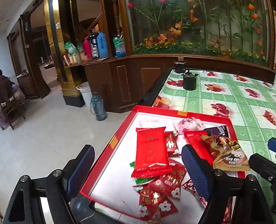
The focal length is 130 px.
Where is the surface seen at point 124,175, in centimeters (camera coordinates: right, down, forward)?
(-2.4, 11.4, 21.2)

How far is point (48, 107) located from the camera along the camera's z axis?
90.50 inches

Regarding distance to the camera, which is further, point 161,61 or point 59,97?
point 59,97

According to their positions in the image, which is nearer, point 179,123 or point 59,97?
point 179,123

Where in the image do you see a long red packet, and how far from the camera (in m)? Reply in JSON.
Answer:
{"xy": [150, 154], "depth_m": 0.207}

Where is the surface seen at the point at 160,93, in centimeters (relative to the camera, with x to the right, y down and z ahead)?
(8.0, -6.6, 46.1)

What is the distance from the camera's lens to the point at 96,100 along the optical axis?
1570 mm

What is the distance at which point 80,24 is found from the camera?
5.502 ft

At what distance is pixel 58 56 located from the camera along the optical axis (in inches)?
66.75

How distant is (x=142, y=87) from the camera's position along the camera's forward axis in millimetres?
1630

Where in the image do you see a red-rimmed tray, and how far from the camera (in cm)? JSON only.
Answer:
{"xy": [112, 143], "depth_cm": 25.0}

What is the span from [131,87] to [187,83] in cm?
124.3

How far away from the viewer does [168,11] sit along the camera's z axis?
106.2cm

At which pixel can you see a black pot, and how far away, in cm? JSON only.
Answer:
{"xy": [189, 80], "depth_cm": 47.3}

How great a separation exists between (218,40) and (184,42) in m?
0.399

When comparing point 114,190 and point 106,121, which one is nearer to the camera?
point 114,190

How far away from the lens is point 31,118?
2.018m

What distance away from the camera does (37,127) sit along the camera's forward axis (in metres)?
1.746

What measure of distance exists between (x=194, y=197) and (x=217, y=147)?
0.095m

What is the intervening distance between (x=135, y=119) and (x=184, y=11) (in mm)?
1353
